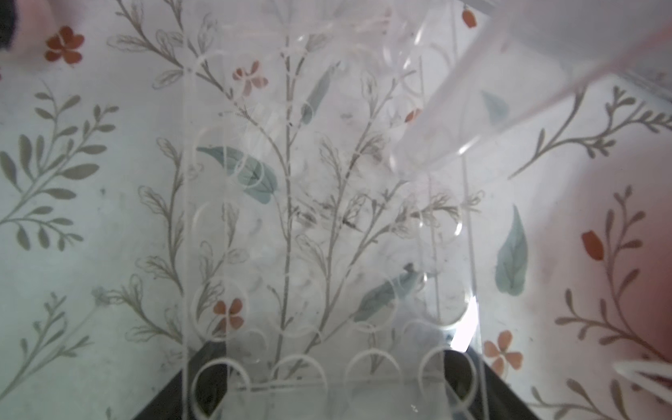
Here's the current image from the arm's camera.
Question: How far is the point at (72, 364) located from the point at (182, 383) (inches)?
Answer: 2.5

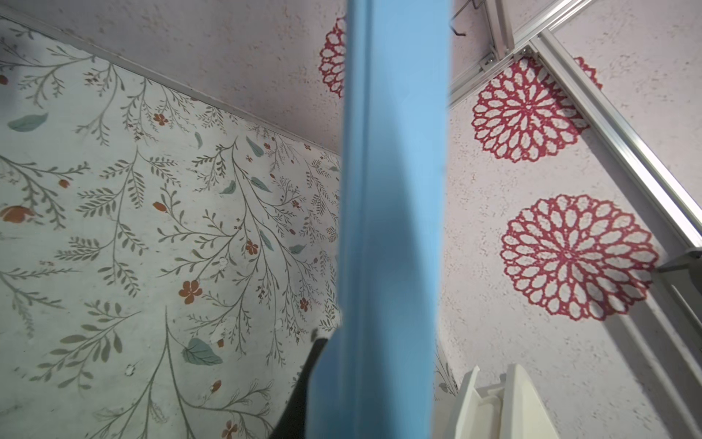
Question: How far is the point at (189, 300) located from the point at (485, 350) (inches)?
Answer: 21.7

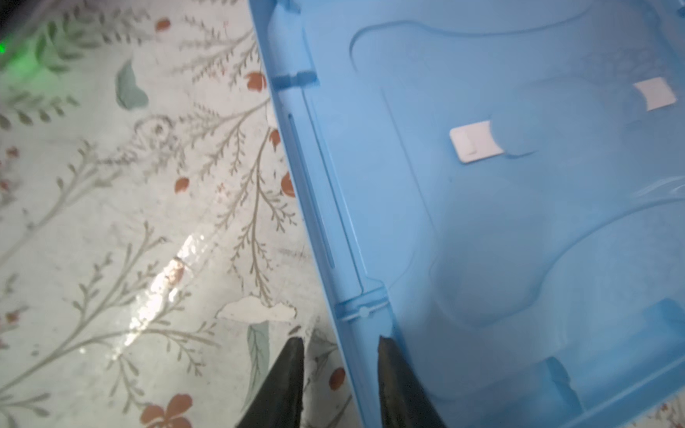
Question: How far is the point at (406, 183) located from the point at (591, 0) (inches)?
Answer: 7.1

